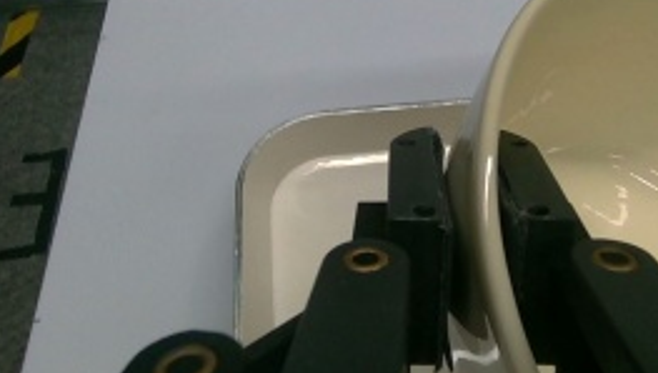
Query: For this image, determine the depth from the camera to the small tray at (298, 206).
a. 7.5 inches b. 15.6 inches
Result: a
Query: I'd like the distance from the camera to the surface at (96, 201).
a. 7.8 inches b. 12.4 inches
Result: a
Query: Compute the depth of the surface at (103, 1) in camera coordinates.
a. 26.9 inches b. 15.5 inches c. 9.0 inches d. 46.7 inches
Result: d
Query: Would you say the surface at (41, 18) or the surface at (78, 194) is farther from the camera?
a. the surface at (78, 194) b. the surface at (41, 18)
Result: b
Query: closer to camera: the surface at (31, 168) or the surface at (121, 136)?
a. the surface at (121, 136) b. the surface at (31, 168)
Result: a
